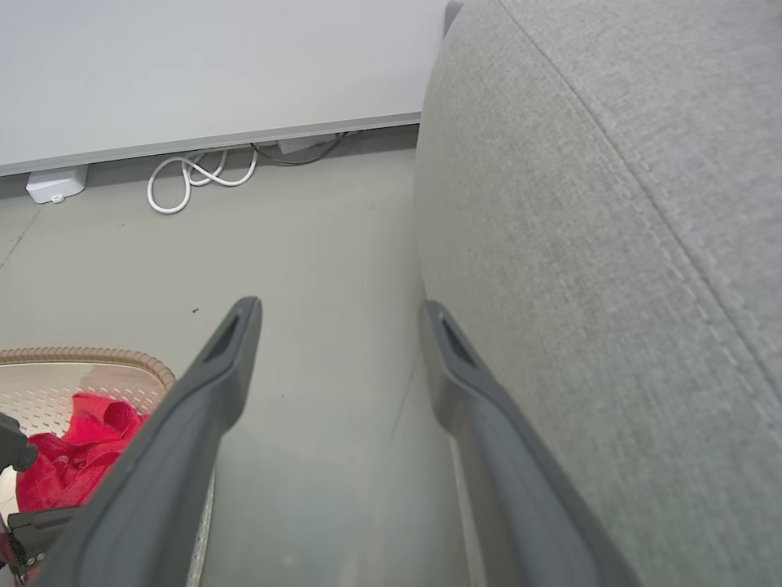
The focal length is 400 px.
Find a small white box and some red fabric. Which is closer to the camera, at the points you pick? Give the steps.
Small white box: at (54, 184), depth ≈ 70.0 cm
Red fabric: at (76, 459), depth ≈ 34.9 cm
Compare the depths: 34.9 < 70.0
Answer: red fabric
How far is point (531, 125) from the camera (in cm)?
17.8
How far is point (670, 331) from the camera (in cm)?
10.4
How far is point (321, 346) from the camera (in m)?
0.482
